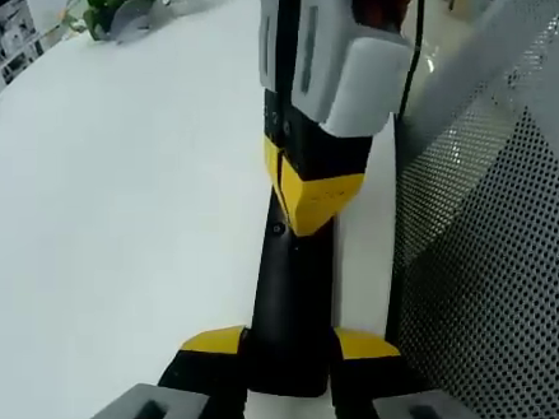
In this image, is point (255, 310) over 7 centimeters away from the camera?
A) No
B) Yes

B

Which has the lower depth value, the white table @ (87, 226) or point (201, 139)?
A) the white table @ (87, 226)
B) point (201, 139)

A

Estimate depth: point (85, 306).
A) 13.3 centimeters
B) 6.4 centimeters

A

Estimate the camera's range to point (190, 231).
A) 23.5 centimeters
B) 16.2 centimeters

B

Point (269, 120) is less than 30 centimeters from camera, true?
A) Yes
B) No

A

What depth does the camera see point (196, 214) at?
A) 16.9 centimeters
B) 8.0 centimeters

A

